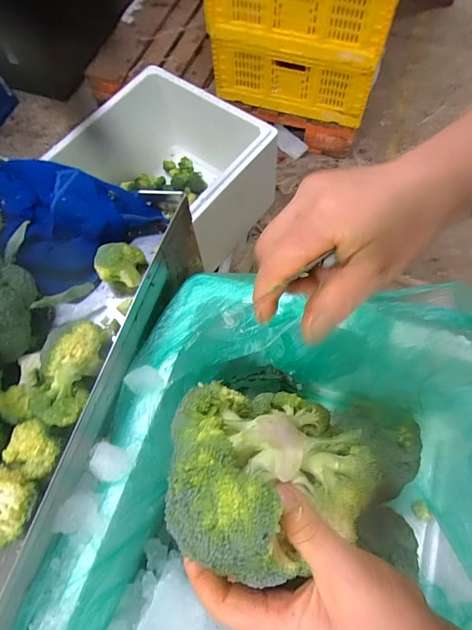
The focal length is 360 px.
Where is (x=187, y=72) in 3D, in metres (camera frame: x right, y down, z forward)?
(-0.257, -1.309, 2.080)

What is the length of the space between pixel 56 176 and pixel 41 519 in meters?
0.35

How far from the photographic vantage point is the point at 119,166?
4.212ft

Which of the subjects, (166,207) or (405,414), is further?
(405,414)

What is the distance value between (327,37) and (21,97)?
5.674 ft

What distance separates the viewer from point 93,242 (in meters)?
0.40

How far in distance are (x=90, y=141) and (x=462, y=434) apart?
1.22 metres

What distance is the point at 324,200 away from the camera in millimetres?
190

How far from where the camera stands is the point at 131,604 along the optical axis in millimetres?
381

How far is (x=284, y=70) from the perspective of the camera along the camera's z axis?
1.54 meters

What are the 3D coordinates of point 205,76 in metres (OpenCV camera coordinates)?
(-0.152, -1.240, 1.994)

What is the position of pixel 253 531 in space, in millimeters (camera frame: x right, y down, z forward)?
(8, 97, 154)

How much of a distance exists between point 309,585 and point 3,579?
26.7cm

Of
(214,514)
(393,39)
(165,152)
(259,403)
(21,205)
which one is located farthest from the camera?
(393,39)

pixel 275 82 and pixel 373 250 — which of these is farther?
pixel 275 82

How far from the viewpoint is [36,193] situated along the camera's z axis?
17.06 inches

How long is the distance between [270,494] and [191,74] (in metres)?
2.30

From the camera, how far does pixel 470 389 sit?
0.38 metres

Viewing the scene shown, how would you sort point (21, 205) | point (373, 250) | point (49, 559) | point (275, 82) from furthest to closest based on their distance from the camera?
point (275, 82) → point (21, 205) → point (49, 559) → point (373, 250)

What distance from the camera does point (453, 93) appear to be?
2.06 m

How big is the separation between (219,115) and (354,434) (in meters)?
1.15

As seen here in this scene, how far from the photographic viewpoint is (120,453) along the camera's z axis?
1.062 ft

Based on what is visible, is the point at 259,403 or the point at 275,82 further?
the point at 275,82
